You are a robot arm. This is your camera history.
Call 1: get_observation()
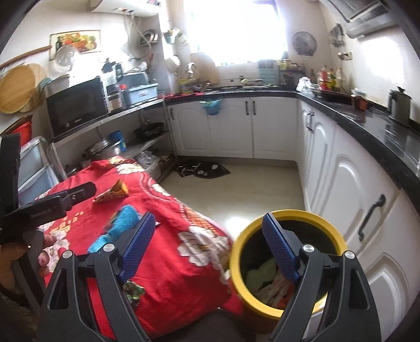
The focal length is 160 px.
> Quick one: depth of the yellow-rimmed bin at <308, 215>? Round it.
About 1 foot
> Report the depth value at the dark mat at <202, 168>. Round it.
About 5 feet
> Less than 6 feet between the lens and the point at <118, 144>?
Yep
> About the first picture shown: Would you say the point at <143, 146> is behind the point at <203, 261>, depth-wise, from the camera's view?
Yep
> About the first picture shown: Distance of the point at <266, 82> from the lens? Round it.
About 5 feet
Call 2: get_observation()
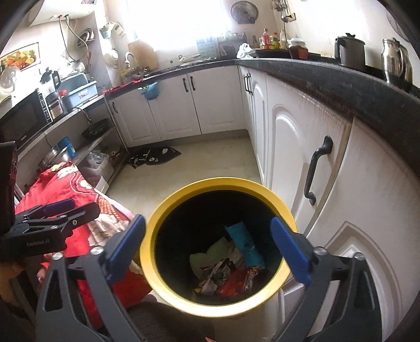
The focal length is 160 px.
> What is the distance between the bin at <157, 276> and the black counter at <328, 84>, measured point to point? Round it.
About 1 foot
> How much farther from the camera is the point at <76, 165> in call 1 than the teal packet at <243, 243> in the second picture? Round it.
2 feet
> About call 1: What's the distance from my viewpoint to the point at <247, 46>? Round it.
About 5 feet
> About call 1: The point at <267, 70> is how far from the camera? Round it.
About 5 feet
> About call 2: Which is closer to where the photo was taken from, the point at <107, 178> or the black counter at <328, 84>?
The black counter at <328, 84>
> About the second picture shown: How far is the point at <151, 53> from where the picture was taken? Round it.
About 5 feet
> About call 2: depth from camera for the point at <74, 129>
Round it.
About 4 feet
